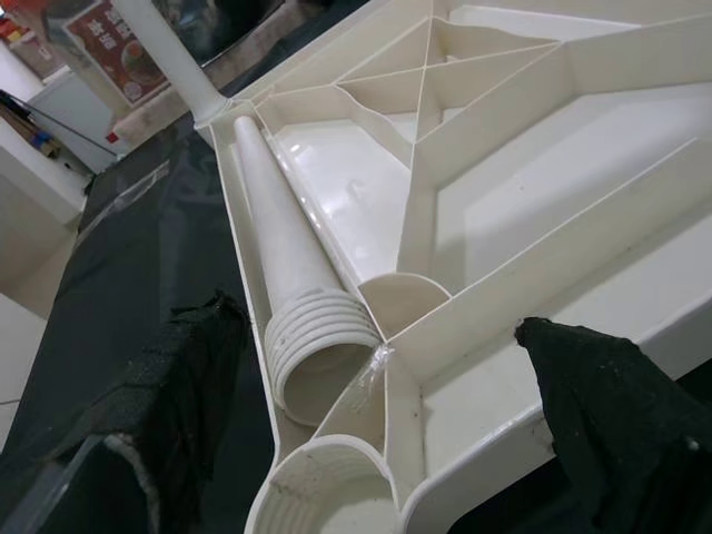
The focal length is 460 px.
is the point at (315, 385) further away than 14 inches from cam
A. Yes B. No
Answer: B. No
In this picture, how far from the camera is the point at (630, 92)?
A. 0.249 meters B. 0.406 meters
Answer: A. 0.249 meters
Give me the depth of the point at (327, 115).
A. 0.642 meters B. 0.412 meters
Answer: B. 0.412 meters
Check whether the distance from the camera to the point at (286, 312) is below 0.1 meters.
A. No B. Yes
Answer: A. No
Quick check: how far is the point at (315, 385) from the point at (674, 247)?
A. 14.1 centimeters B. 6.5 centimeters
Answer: A. 14.1 centimeters
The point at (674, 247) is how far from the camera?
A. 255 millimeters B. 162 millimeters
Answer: B. 162 millimeters
